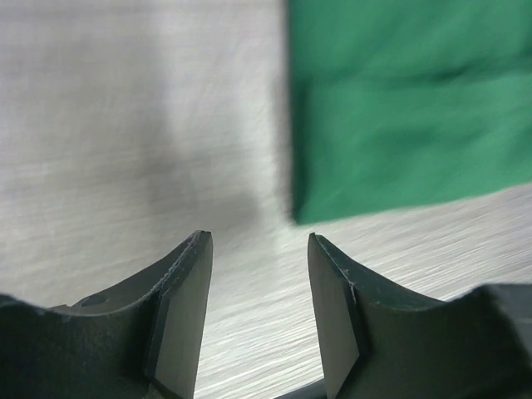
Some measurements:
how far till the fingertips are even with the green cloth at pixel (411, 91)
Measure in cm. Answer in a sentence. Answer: The approach depth from the fingertips to the green cloth at pixel (411, 91) is about 7.3 centimeters.
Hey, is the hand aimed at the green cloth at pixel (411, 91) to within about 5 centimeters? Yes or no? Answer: No.
